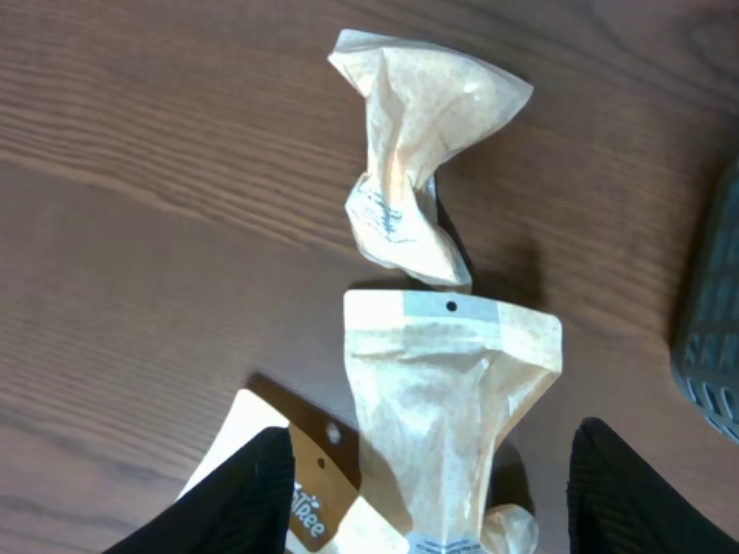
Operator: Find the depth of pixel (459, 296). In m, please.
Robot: About 0.34 meters.
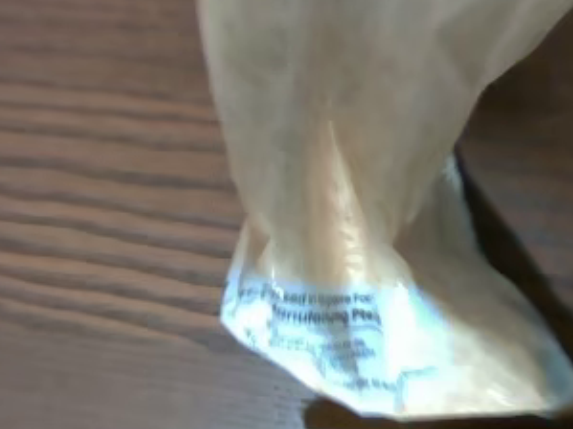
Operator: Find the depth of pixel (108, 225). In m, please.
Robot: About 0.22 meters.
